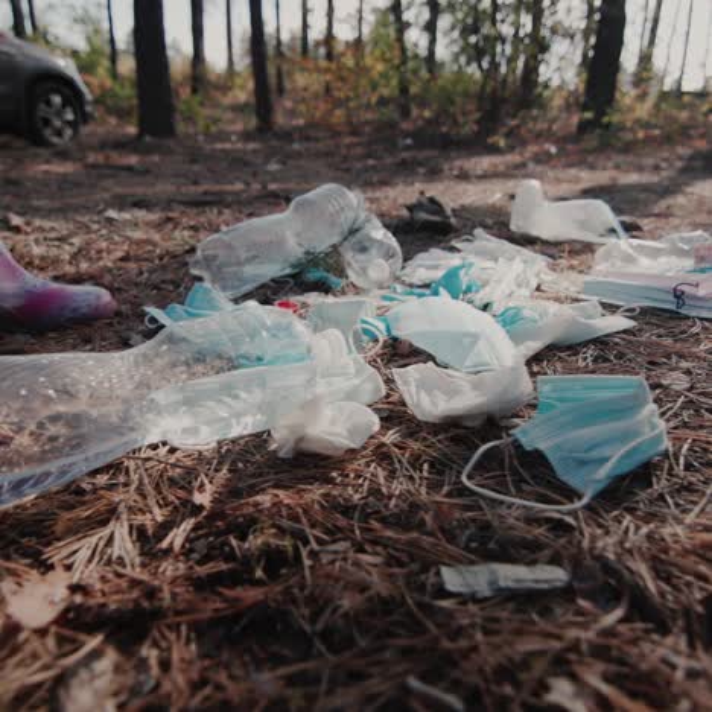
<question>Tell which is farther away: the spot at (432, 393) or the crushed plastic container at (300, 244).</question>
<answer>The crushed plastic container at (300, 244)</answer>
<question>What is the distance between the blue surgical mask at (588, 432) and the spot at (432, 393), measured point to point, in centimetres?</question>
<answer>Approximately 14.6 centimetres</answer>
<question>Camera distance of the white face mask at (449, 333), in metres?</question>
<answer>Approximately 0.819 metres</answer>
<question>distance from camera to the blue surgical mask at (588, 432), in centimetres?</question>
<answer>Approximately 65.8 centimetres</answer>
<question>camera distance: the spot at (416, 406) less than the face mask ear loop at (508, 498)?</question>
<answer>No</answer>
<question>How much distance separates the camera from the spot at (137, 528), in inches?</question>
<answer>Approximately 24.7 inches</answer>
